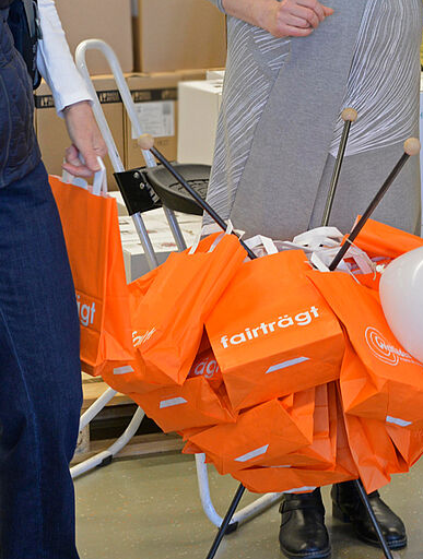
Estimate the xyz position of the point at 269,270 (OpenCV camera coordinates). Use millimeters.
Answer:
(95, -15, 2551)

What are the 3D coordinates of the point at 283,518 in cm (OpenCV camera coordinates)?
(14, 47, 314)

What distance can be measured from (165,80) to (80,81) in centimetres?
212

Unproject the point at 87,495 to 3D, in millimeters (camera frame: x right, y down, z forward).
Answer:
(-272, 473, 3474)

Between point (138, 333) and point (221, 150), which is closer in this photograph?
point (138, 333)

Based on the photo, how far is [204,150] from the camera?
4220mm

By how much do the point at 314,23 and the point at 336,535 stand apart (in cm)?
108

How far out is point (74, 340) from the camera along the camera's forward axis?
2.44 meters

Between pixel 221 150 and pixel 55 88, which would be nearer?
pixel 55 88

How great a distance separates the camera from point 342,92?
9.27 feet

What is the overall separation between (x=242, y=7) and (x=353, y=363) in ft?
2.31

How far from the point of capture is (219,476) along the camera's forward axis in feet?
11.8

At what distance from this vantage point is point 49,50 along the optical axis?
247cm

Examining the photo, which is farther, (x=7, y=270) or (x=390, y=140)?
(x=390, y=140)

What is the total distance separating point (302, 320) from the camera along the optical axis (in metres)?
2.47

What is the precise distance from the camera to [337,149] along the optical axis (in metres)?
2.84

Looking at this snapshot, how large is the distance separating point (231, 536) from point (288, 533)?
17 centimetres

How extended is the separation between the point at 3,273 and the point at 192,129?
199 centimetres

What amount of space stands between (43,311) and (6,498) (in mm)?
316

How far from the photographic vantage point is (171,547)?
3168 millimetres

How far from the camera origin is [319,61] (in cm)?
282
